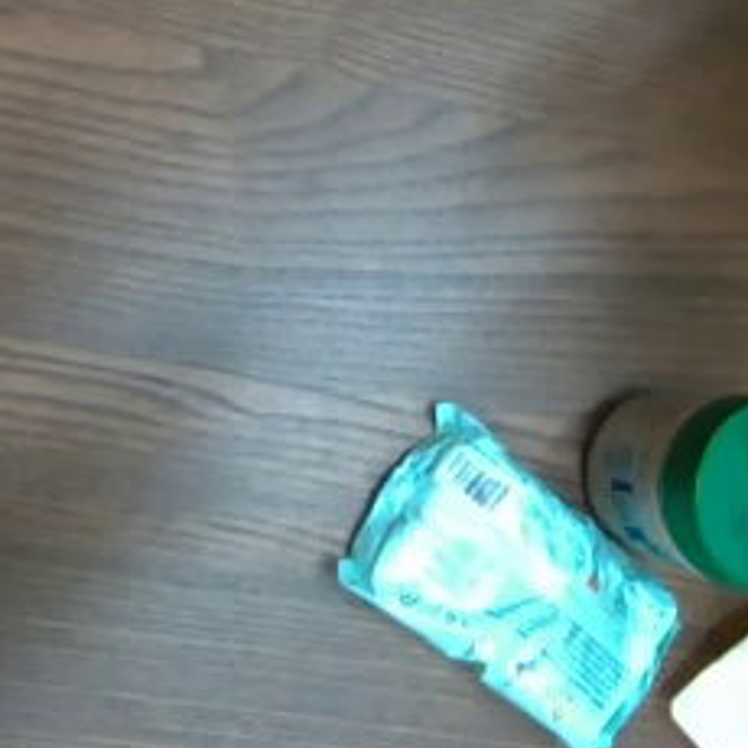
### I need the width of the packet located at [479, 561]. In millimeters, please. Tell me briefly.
The estimated width of the packet located at [479, 561] is 69 millimeters.

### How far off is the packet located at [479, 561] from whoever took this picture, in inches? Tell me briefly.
Looking through the camera, the packet located at [479, 561] is about 15 inches away.

